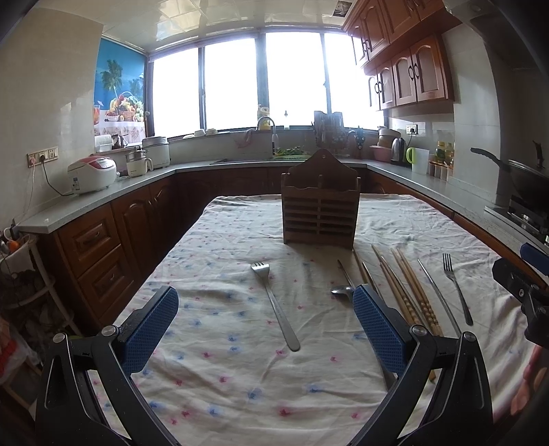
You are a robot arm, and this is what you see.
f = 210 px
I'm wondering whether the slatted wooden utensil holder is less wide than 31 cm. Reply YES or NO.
YES

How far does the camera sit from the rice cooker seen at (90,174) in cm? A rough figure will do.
87 cm

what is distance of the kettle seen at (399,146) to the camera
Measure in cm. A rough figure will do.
130 cm

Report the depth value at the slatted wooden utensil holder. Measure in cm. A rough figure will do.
36 cm

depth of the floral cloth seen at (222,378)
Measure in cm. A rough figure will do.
16 cm

